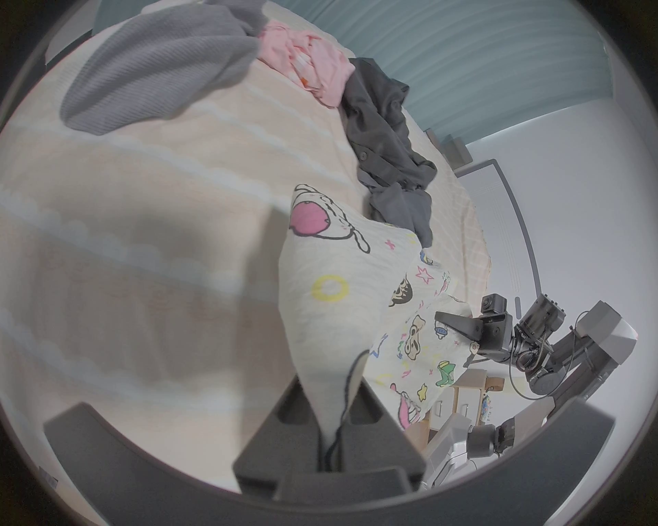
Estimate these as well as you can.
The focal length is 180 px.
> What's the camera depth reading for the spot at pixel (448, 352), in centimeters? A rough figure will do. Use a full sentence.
The camera sees the spot at pixel (448, 352) at a depth of 18 cm.
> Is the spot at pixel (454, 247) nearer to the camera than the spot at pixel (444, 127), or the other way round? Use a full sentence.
Looking at the spot at pixel (444, 127) and the spot at pixel (454, 247), what sits nearer the lens is the spot at pixel (454, 247).
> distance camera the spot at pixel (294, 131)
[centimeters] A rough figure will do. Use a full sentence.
In camera coordinates, the spot at pixel (294, 131) has a depth of 18 cm.
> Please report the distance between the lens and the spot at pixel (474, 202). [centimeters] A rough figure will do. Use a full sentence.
In this image, the depth of the spot at pixel (474, 202) is roughly 120 cm.
